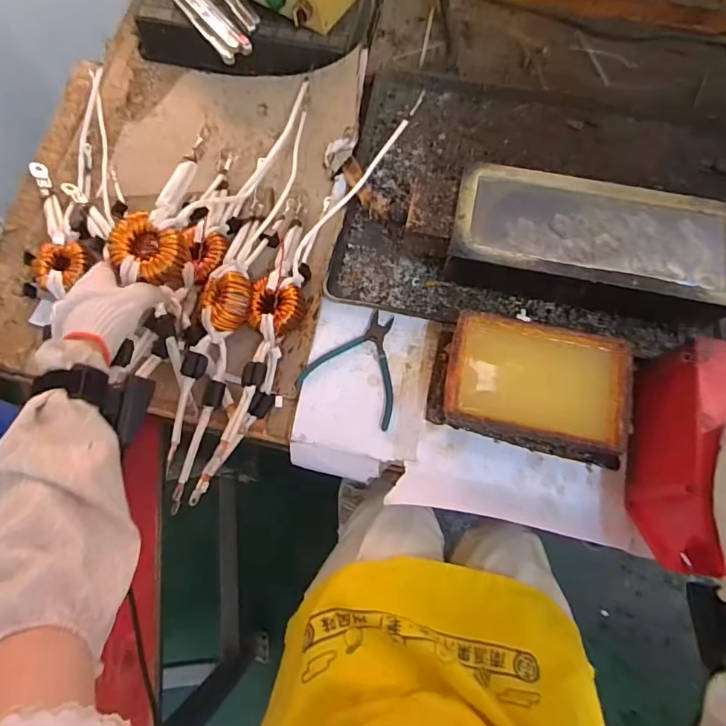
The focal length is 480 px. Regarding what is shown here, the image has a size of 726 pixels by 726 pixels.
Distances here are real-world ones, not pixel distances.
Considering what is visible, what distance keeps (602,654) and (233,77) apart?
1488mm

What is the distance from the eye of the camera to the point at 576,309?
0.633m

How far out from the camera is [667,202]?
595 mm

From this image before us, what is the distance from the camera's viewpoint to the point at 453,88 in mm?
752

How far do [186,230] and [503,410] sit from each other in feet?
1.560

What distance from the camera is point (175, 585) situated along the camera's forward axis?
100.1 centimetres

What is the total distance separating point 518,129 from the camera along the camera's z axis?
2.360ft

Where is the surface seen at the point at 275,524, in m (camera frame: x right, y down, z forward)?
(-0.241, 0.444, 1.330)

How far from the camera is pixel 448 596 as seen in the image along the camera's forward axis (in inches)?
22.12

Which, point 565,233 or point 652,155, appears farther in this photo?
point 652,155

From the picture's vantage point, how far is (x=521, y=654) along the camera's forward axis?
531mm

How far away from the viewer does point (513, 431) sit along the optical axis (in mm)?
529

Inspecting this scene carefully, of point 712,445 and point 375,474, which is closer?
point 712,445

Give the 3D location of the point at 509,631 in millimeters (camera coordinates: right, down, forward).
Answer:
(166, 302, 544)

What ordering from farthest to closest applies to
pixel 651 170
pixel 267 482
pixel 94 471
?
pixel 267 482
pixel 651 170
pixel 94 471

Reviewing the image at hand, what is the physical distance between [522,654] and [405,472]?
23.2cm

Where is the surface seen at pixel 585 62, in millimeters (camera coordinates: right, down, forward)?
(362, -490, 786)

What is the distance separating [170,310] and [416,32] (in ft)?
2.044

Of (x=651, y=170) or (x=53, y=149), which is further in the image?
(x=53, y=149)

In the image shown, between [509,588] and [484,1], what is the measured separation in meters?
0.906

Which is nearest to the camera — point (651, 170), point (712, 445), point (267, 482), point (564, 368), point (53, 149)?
point (712, 445)

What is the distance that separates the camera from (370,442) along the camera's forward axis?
23.22 inches

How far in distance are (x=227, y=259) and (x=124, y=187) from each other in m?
0.232
